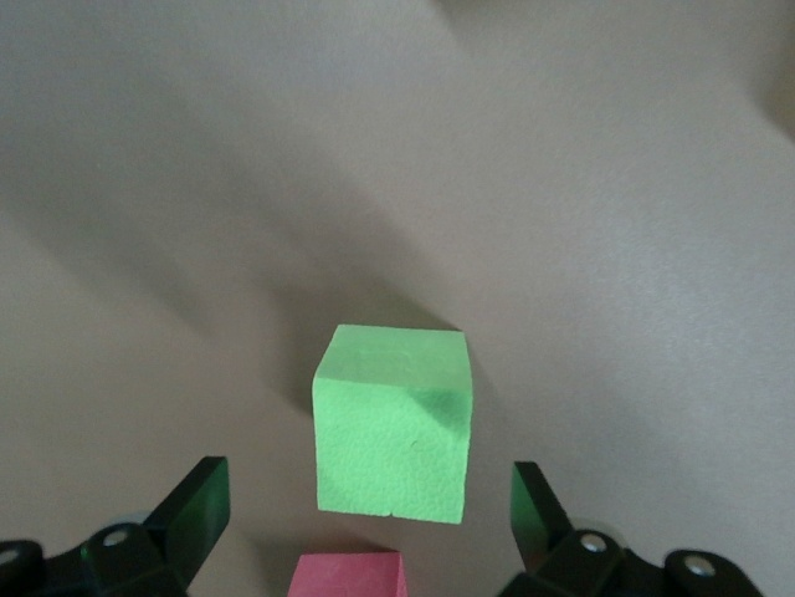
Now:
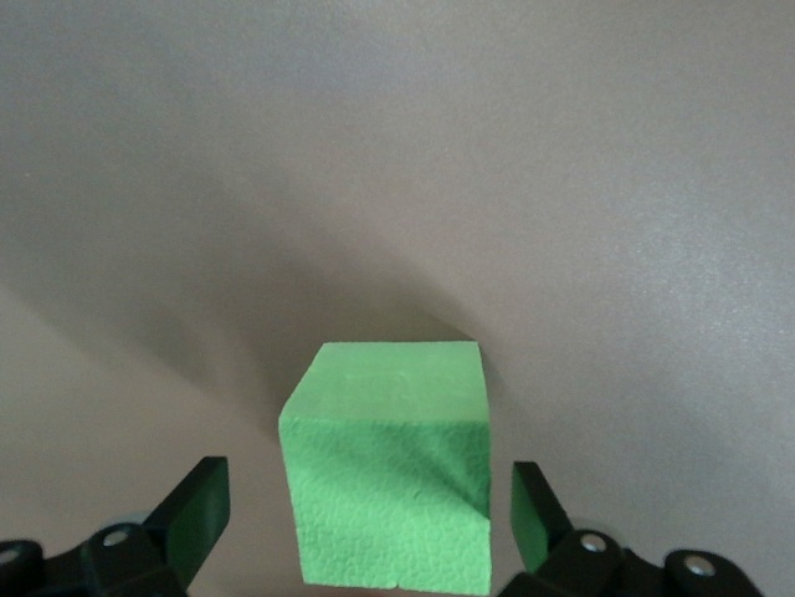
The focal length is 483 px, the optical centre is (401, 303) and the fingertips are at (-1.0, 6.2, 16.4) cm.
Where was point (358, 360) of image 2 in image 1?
[369, 339]
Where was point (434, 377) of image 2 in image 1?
[430, 357]
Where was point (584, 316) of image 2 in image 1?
[549, 318]
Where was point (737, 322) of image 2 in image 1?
[664, 331]
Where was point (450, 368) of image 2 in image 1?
[442, 351]
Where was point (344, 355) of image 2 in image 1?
[358, 335]
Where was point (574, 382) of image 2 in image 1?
[537, 370]
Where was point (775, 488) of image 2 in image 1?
[684, 462]
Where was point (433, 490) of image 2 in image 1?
[426, 440]
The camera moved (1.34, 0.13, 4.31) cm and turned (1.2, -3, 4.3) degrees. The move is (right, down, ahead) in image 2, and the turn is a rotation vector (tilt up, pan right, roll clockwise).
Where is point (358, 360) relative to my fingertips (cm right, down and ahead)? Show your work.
Same point in image 1: (369, 339)
Lens distortion: small
Corrected for the turn = (369, 339) rotated by (-1.2, 3, -4.3) degrees = (397, 350)
Disparity in x = 397 − 358 = 39 px
Pixels from centre = 397 − 401 = -4 px
Depth = (focal length × move right − pixels from centre × move ahead) / disparity = (483 × 1.34 − (-4) × 4.31) / 39 = (647.22 − (-17.24)) / 39 = 664.46 / 39 = 17.0 cm
Right of the camera = (x − centre x) × depth / focal length = (358 − 401) × 17.0 / 483 = -1.5 cm
Down from the camera = (y − centre y) × depth / focal length = (360 − 303) × 17.0 / 483 = 2.0 cm
From the fingertips = (right, down, depth) − fingertips = (-1.5, 2.0, 17.0) − (-1.0, 6.2, 16.4) = (-0.5, -4.2, 0.6) cm
Between the fingers? no
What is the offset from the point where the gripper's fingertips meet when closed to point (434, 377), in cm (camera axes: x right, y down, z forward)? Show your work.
Same point in image 1: (430, 357)
Lens distortion: small
Corrected for the turn = (430, 357) rotated by (-1.2, 3, -4.3) degrees = (460, 364)
Disparity in x = 460 − 434 = 26 px
Pixels from centre = 460 − 401 = 59 px
Depth = (focal length × move right − pixels from centre × move ahead) / disparity = (483 × 1.34 − 59 × 4.31) / 26 = (647.22 − 254.29) / 26 = 392.93 / 26 = 15.1 cm
Right of the camera = (x − centre x) × depth / focal length = (434 − 401) × 15.1 / 483 = 1.0 cm
Down from the camera = (y − centre y) × depth / focal length = (377 − 303) × 15.1 / 483 = 2.3 cm
From the fingertips = (right, down, depth) − fingertips = (1.0, 2.3, 15.1) − (-1.0, 6.2, 16.4) = (2.0, -3.9, -1.3) cm
Between the fingers? no
